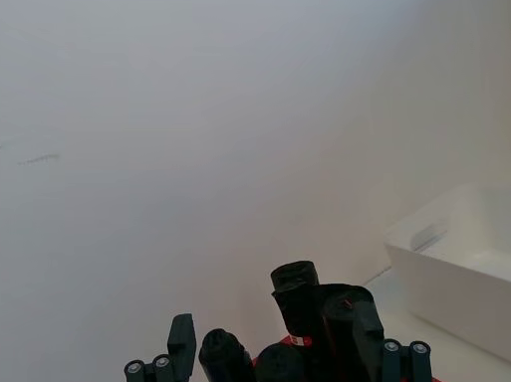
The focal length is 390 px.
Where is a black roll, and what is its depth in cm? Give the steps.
Location: (226, 361)
Edges: (207, 378), (250, 358)
Apparent span = √((250 - 207)² + (378 - 358)²) = 47 px
Physical span ≈ 3.8 cm
Depth = focal length · physical span / apparent span = 390 · 3.8 / 47 = 31.5 cm
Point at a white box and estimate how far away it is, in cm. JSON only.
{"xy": [482, 258], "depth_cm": 58.3}
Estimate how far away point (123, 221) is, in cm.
45.5
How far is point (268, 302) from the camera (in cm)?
54.7
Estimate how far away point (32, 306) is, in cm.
41.6
